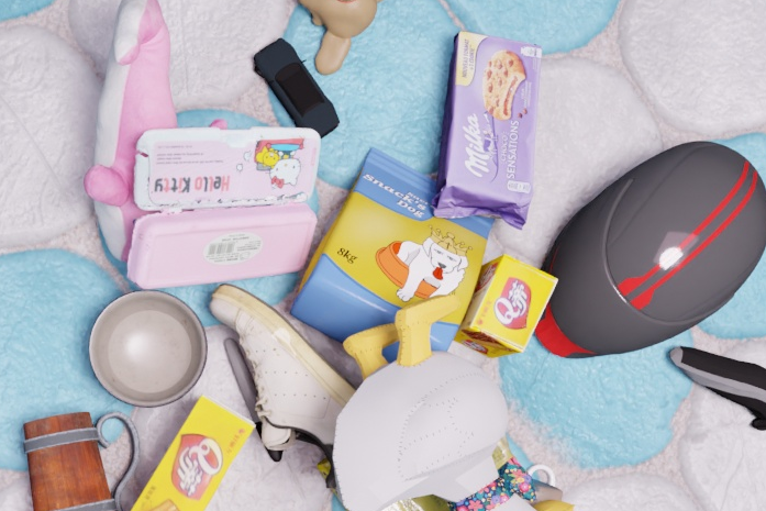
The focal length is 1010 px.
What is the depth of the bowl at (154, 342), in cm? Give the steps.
Endpoints: (88, 349), (206, 349)
Actual span ≈ 11.9 cm
Span in the image = 206 − 88 = 118 px
Distance = focal length × actual span ÷ span in the image = 1010 × 11.9 ÷ 118 = 101.9 cm
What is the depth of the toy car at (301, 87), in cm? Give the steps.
Endpoints: (264, 47), (327, 135)
Actual span ≈ 11.3 cm
Span in the image = √((327 − 264)² + (135 − 47)²) = 108 px
Distance = focal length × actual span ÷ span in the image = 1010 × 11.3 ÷ 108 = 105.7 cm
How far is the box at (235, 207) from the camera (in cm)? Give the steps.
Endpoints: (133, 223), (315, 222)
Actual span ≈ 17.5 cm
Span in the image = √((315 − 133)² + (223 − 222)²) = 182 px
Distance = focal length × actual span ÷ span in the image = 1010 × 17.5 ÷ 182 = 97.1 cm
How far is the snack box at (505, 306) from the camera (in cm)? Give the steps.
Endpoints: (527, 264), (486, 356)
Actual span ≈ 10.2 cm
Span in the image = √((527 − 486)² + (356 − 264)²) = 101 px
Distance = focal length × actual span ÷ span in the image = 1010 × 10.2 ÷ 101 = 102.0 cm
